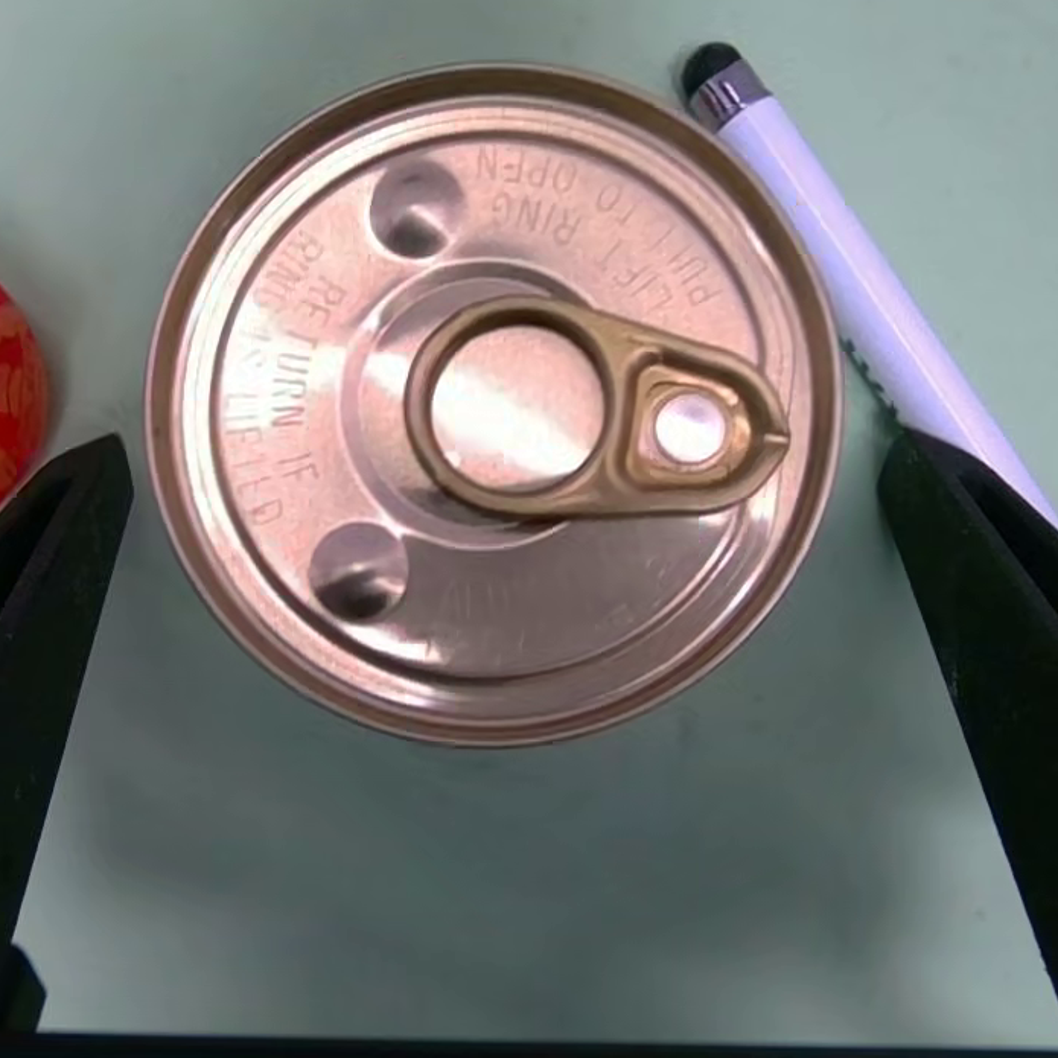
If the image centre were the origin and the x-axis pointed right, would the gold pull-tab lid's x value be negative or positive?
A) positive
B) negative

A

Should a centred tool travel towards or away from the left side of the frame to grab the gold pull-tab lid?
A) towards
B) away from

B

